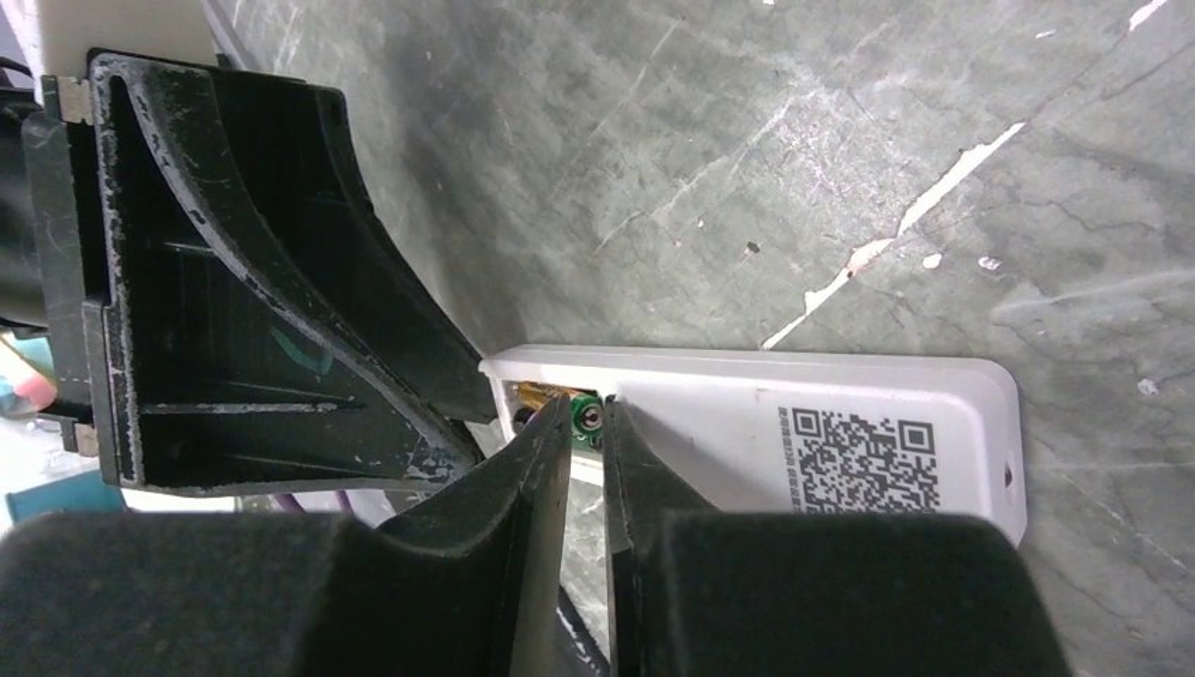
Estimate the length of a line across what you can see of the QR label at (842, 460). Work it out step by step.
True size ≈ 2.7 cm
Edge pixels: (787, 460), (936, 460)
Size in the image = 936 − 787 = 149 px
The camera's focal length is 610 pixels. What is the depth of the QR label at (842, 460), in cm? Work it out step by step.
Depth = focal length × true size / size in the image = 610 × 2.7 / 149 = 11.1 cm
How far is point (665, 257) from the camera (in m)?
0.156
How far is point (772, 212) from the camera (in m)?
0.130
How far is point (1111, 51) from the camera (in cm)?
8.5
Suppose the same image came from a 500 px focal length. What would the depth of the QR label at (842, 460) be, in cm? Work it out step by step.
Depth = focal length × true size / size in the image = 500 × 2.7 / 149 = 9.1 cm
